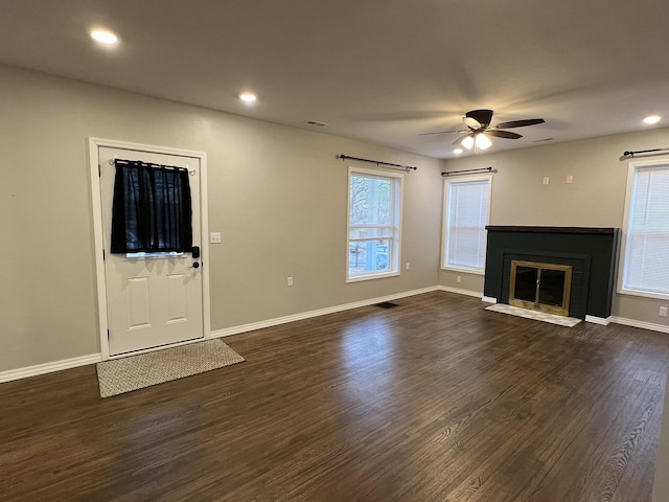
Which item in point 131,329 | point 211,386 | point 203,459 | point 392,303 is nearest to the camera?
point 203,459

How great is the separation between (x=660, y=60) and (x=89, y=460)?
457cm

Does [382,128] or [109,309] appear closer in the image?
[109,309]

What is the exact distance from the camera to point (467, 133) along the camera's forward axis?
423 cm

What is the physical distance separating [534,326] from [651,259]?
1.74m

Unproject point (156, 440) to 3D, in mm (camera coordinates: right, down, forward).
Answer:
(-1133, 1206, 2160)

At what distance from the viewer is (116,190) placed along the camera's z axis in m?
3.21

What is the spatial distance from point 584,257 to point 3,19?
6.27 metres

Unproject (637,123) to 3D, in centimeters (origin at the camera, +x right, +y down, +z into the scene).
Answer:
(363, -152, 407)

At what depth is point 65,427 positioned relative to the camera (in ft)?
7.47

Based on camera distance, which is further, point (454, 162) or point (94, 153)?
point (454, 162)

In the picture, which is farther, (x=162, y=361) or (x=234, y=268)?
(x=234, y=268)

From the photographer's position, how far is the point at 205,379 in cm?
298

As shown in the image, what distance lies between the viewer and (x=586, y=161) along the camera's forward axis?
4.87 meters

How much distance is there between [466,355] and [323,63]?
10.1ft

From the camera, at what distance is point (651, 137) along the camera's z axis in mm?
4336

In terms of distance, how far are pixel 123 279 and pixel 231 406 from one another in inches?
68.9

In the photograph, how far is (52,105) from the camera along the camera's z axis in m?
2.90

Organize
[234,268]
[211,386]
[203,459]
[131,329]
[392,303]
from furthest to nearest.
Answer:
[392,303] → [234,268] → [131,329] → [211,386] → [203,459]

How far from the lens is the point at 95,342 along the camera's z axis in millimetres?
3240

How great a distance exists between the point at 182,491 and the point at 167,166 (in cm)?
287

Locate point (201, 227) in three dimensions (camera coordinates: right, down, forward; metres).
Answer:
(-1.47, -0.26, 3.75)

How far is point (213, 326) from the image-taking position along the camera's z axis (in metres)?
3.94
